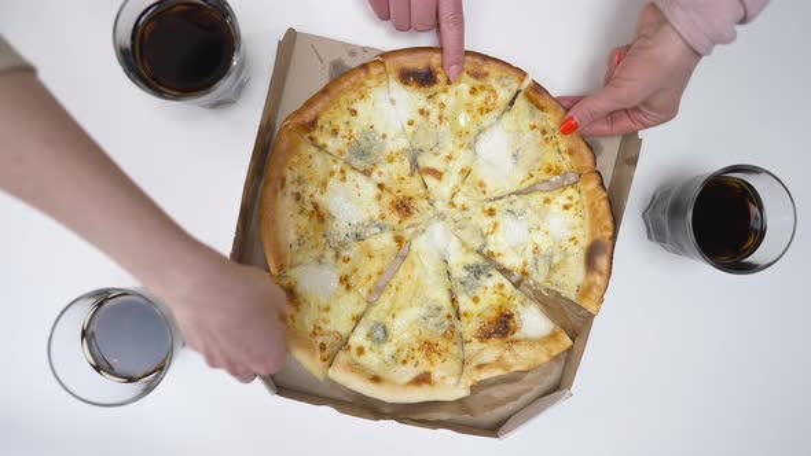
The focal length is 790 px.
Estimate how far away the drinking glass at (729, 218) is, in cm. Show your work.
Endpoints: (643, 218), (797, 218)
Real span: about 11.9 cm
Span in the image = 797 - 643 = 154 px
Depth = focal length * real span / span in the image = 790 * 11.9 / 154 = 61.0 cm
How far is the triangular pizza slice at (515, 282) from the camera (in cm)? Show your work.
Endpoints: (431, 220), (465, 374)
Real span: about 13.1 cm
Span in the image = sqrt((465 - 431)^2 + (374 - 220)^2) = 158 px
Depth = focal length * real span / span in the image = 790 * 13.1 / 158 = 65.5 cm
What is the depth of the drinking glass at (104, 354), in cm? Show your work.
Endpoints: (47, 346), (177, 346)
Real span: about 10.0 cm
Span in the image = 177 - 47 = 130 px
Depth = focal length * real span / span in the image = 790 * 10.0 / 130 = 60.8 cm
